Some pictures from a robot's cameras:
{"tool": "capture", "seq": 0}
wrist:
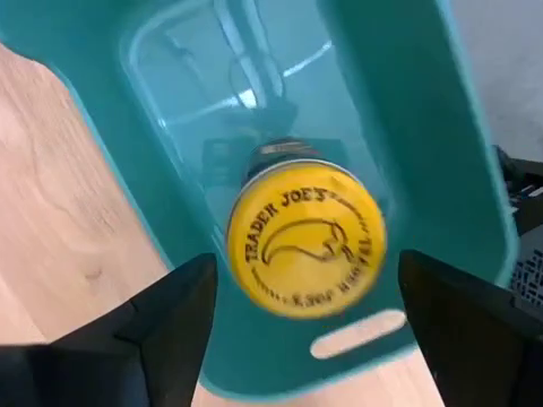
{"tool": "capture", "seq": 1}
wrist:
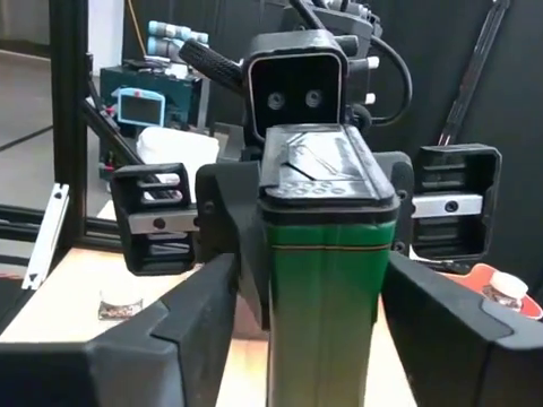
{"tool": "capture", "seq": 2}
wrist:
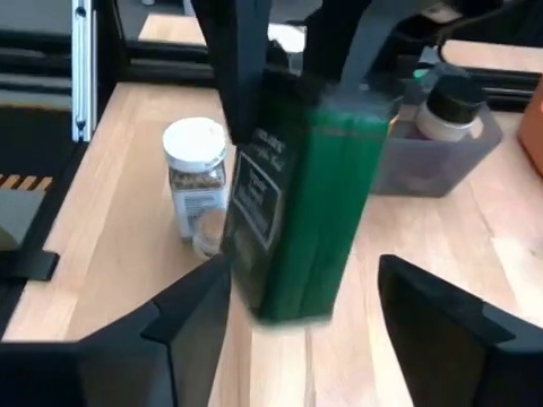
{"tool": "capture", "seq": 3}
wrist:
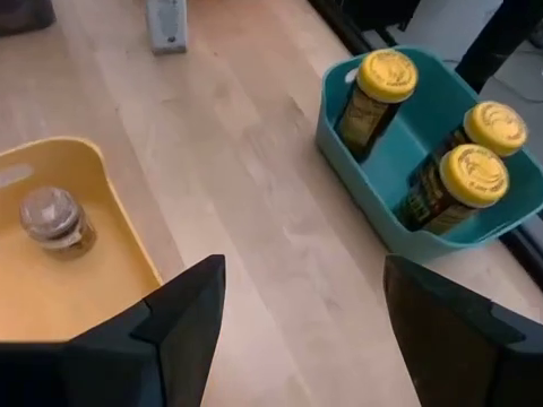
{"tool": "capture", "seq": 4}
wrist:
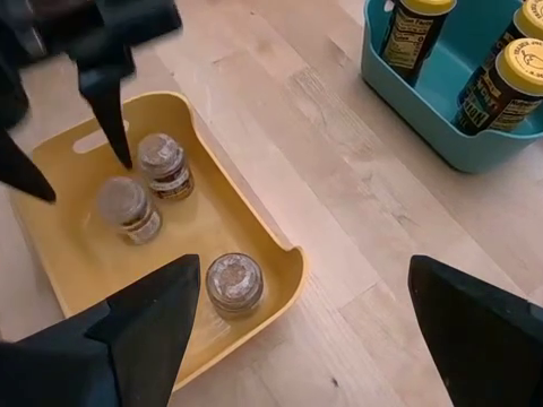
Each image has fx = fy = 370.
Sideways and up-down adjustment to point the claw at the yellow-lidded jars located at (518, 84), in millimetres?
175 to the right; 45 up
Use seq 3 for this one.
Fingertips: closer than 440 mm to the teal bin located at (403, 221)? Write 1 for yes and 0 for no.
1
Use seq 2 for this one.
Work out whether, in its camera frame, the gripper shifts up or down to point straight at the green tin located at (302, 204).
up
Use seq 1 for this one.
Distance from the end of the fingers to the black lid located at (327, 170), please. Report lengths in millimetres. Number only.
32
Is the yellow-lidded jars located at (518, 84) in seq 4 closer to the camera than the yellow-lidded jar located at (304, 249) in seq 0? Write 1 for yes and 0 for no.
0
